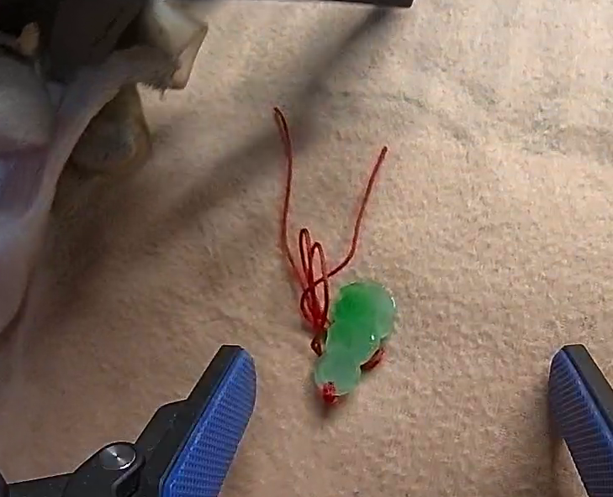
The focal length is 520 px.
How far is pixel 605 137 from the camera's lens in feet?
0.424

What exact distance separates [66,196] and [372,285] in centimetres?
13.5

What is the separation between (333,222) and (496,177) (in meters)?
0.049

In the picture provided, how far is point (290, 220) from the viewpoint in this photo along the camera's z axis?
156 millimetres

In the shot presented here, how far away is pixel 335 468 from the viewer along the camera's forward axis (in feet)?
0.416

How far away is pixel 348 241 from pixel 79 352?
104 mm

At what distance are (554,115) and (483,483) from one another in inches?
4.19

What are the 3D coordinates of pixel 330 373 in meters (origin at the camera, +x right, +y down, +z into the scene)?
(0.005, 0.032, 0.132)

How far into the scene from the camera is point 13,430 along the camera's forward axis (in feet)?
0.566

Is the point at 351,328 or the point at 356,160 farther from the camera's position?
the point at 356,160

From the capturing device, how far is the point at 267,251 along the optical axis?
6.11 inches

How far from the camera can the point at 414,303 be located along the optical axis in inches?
5.28

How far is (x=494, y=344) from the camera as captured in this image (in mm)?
123

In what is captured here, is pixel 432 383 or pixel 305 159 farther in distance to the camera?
pixel 305 159

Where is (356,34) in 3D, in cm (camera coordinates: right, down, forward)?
(1.6, -7.7, 17.4)

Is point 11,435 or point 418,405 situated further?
point 11,435

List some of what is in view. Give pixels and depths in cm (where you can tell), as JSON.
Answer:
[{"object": "red cord", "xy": [314, 306]}, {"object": "green jade pendant", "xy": [358, 326], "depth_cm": 13.4}]

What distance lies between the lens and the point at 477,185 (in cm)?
13.9
